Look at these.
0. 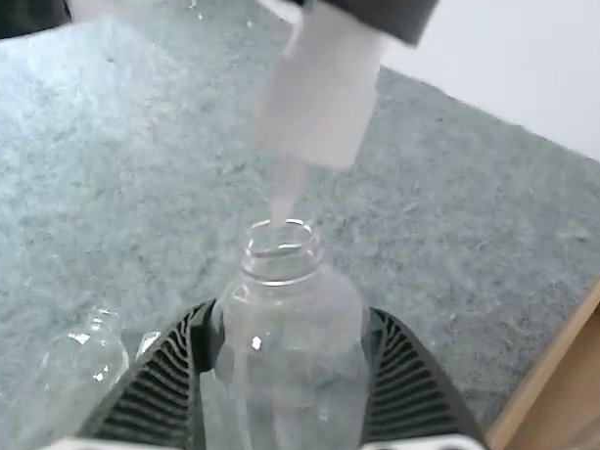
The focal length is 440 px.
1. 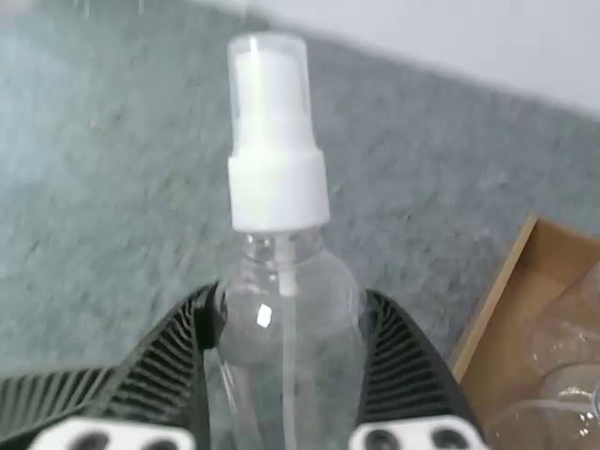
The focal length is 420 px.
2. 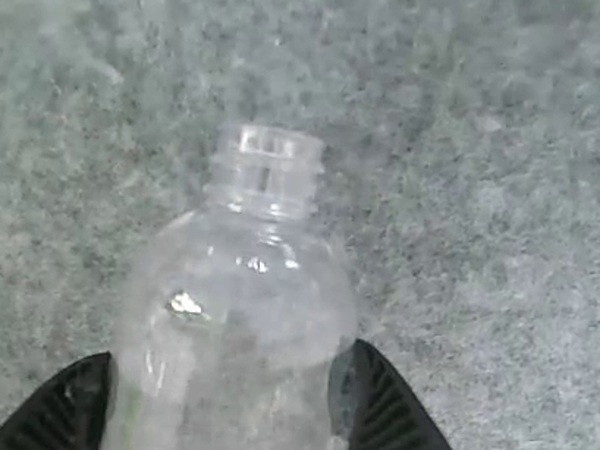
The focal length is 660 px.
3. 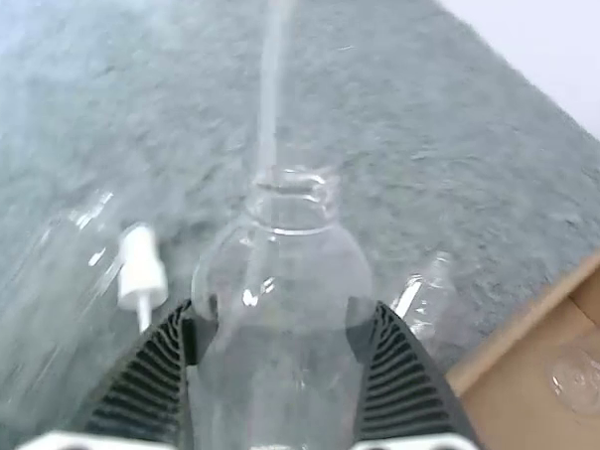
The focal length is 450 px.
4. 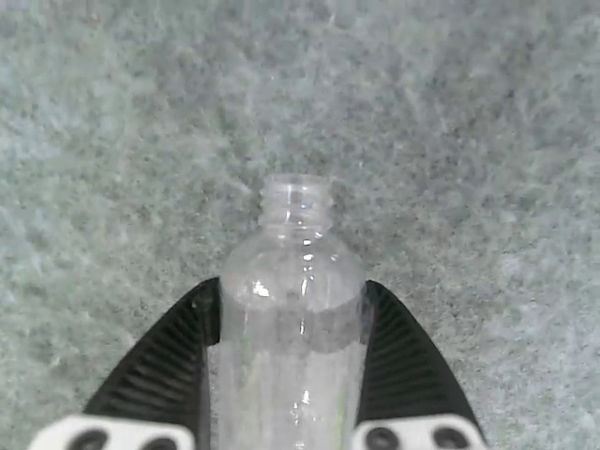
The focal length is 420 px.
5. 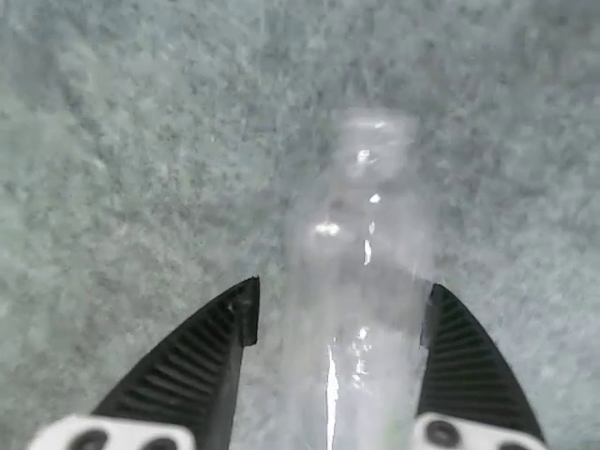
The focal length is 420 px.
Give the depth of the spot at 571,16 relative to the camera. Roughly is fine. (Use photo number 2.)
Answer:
16 centimetres
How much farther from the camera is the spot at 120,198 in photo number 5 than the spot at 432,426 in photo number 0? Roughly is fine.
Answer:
6 centimetres
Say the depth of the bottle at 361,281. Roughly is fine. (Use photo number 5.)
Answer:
14 centimetres
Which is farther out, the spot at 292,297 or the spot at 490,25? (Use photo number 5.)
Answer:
the spot at 292,297
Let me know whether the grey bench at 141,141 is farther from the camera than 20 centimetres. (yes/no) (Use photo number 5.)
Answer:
no
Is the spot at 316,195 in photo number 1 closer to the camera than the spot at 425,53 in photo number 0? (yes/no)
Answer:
yes
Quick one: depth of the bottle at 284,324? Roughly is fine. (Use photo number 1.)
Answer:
12 centimetres
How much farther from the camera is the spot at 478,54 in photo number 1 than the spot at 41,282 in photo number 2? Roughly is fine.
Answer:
32 centimetres
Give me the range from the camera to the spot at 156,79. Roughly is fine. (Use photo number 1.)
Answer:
46 centimetres
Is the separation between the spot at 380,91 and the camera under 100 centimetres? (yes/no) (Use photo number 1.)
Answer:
yes
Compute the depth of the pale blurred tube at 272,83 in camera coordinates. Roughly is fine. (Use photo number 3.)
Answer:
35 centimetres
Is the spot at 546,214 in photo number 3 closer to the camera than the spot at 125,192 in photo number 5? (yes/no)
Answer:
no
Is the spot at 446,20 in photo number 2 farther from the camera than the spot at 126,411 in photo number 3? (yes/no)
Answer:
yes
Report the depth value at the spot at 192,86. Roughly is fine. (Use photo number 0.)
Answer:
40 centimetres
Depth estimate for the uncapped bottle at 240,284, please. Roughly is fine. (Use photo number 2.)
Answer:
14 centimetres
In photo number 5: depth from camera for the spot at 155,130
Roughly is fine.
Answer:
13 centimetres
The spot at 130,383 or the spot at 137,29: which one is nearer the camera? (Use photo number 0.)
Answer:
the spot at 130,383
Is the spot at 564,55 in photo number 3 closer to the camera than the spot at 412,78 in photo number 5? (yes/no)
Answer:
no
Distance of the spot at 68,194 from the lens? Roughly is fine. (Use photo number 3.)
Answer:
26 centimetres
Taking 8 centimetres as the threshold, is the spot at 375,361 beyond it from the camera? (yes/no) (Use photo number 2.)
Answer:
yes
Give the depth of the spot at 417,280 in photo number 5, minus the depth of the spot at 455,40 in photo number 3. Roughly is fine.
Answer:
-29 centimetres
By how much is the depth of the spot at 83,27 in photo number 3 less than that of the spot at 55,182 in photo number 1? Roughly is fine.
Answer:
5 centimetres
